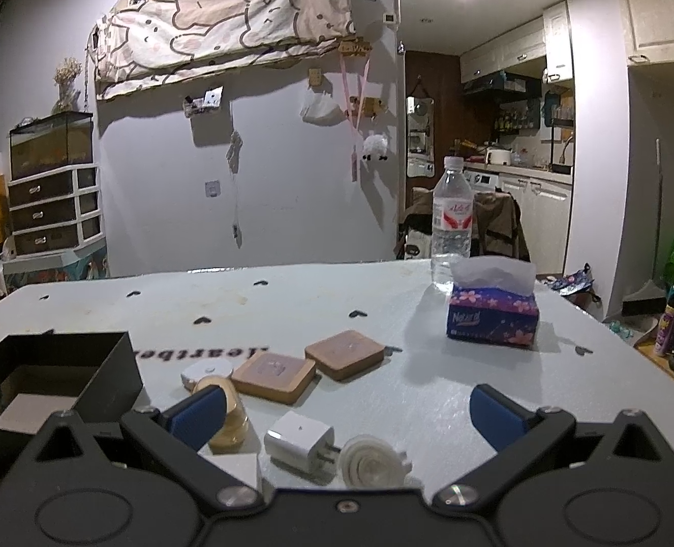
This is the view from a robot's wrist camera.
Okay, the surface at (584, 219) versus the surface at (265, 413): which one's closer to the camera?
A) the surface at (584, 219) B) the surface at (265, 413)
B
Is the surface at (340, 123) less than 60 centimeters out from the lens?
A) No B) Yes
A
What's the distance to the surface at (84, 118) from the camera position?
A) 241 centimeters B) 109 centimeters
B
Camera-to-surface at (254, 391) range?
A) 71 centimeters B) 37 centimeters C) 19 centimeters D) 137 centimeters
B
Distance to the surface at (516, 122) exceeds distance to the surface at (650, 430) by how much?
A) 289 centimeters B) 153 centimeters
A
Please compute the straight-line distance between the surface at (584, 219) and the surface at (84, 118).
A) 231 centimeters B) 394 centimeters C) 1140 centimeters D) 670 centimeters
A
